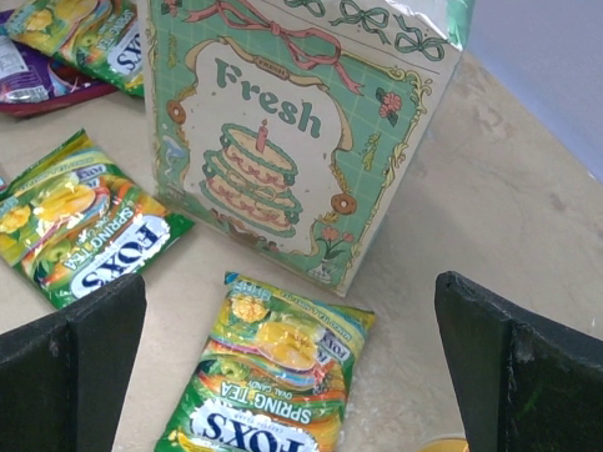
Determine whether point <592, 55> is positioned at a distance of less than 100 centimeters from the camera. yes
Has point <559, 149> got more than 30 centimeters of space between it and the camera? yes
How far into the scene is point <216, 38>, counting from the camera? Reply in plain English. About 31.5 centimeters from the camera.
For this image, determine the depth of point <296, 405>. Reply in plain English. 37.4 centimeters.
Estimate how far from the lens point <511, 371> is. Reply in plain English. 9.8 centimeters from the camera.
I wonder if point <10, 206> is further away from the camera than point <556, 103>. no
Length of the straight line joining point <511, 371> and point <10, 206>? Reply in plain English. ~44.1 centimeters
